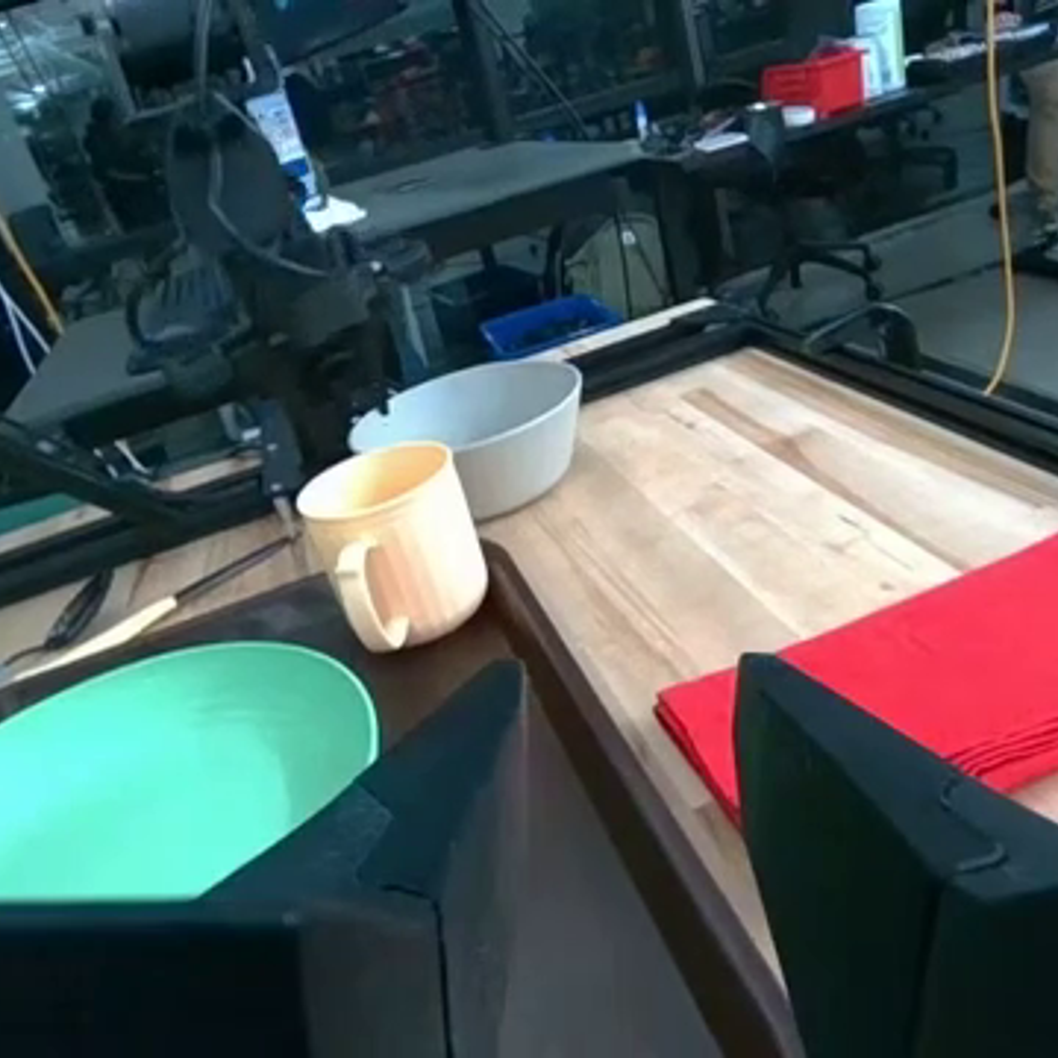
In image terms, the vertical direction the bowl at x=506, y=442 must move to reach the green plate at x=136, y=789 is down.
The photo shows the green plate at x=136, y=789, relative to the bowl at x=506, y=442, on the left.
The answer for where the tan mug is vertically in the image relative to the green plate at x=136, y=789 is up.
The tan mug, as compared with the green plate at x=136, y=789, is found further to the right in the image.
